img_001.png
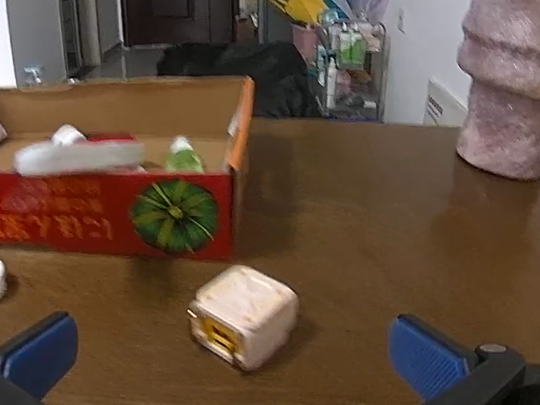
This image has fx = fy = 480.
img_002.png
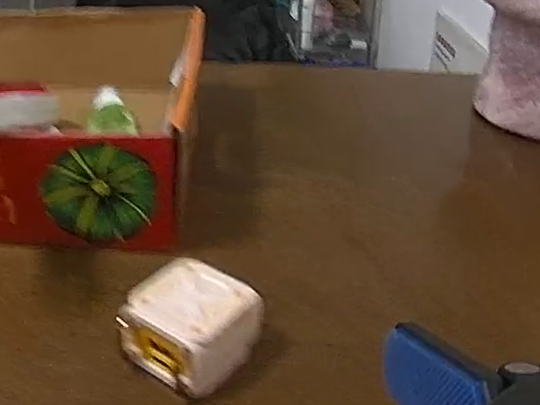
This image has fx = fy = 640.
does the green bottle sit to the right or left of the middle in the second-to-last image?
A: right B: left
B: left

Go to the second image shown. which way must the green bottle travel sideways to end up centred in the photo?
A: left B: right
B: right

